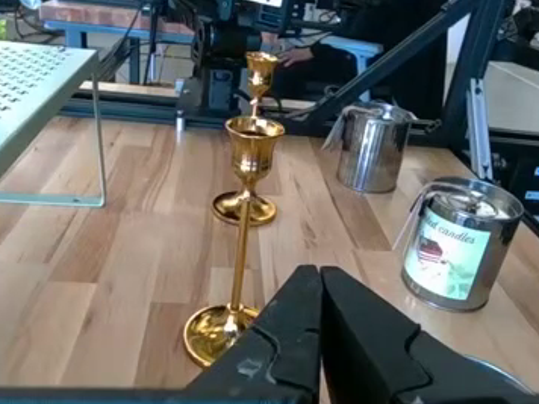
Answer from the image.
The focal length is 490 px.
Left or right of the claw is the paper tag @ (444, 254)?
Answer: To center on the paper tag @ (444, 254), the arm must translate right.
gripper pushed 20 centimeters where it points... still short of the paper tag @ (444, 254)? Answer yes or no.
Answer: yes
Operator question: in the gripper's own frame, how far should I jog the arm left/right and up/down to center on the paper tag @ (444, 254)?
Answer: The alignment correction needed for the paper tag @ (444, 254) in the end effector's frame is 12.6 centimeters right and 11.1 centimeters down.
